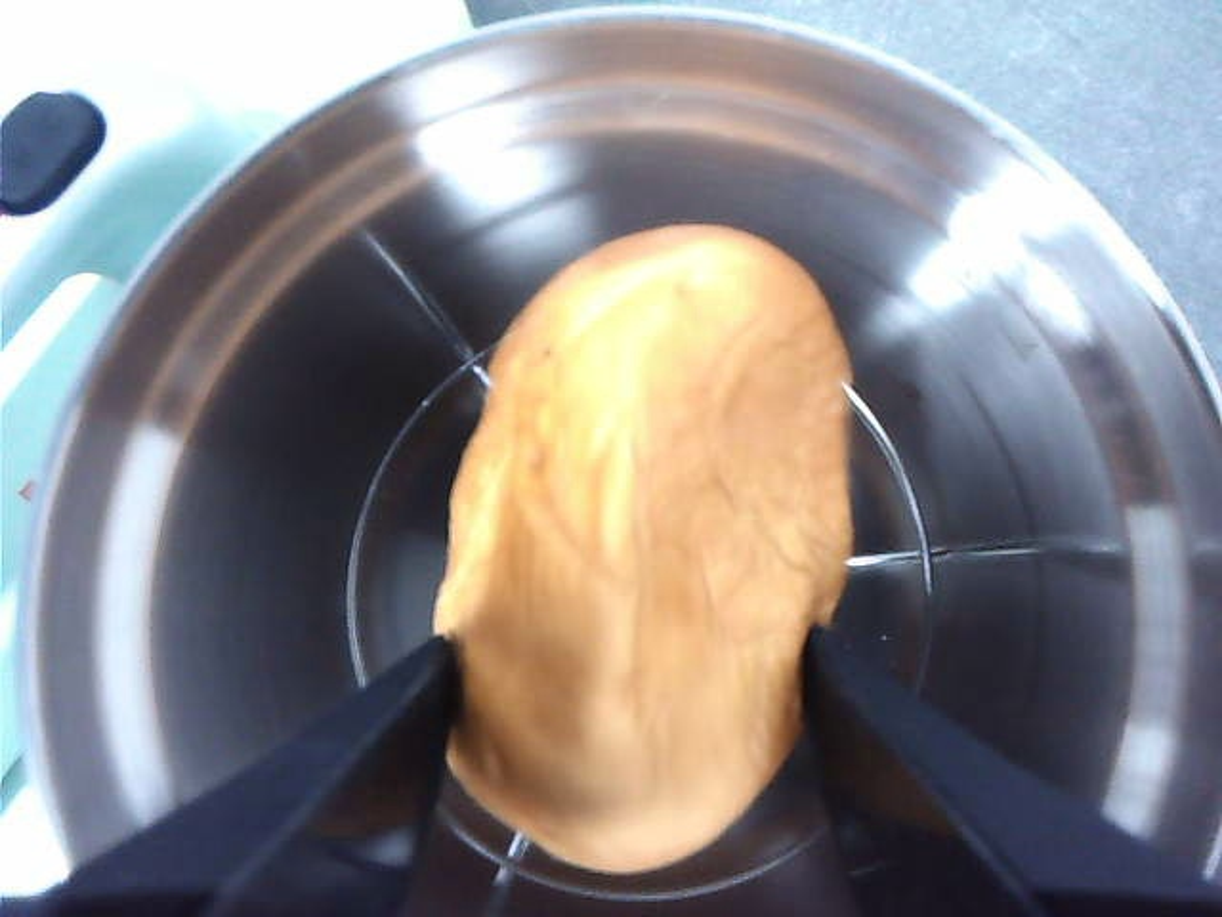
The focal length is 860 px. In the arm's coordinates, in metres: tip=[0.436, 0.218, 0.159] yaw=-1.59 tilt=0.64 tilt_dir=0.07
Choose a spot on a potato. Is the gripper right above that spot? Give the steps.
Potato: pixel (650, 545)
Spot straight below the gripper: (633, 662)
Gap right in the picture ≈ 0.004 m
Gap up in the picture ≈ 0.013 m
Picture right, in the arm's axes = (cos(yaw), sin(yaw)) = (cos(-1.59), sin(-1.59)) = (-0.019, -1.000)
Picture up, in the arm's axes = (-sin(yaw), cos(yaw)) = (1.000, -0.019)
Move = gap right · picture right + gap up · picture up = 0.004 · (-0.019, -1.000) + 0.013 · (1.000, -0.019) = (0.013, -0.004) m
New position = tip + move = (0.436, 0.218) + (0.013, -0.004) = (0.449, 0.214) m
Length of the move = √(0.013² + (-0.004)²) = 0.014 m
Lined up (within 0.02 m)? 0.014 < 0.02, so yes
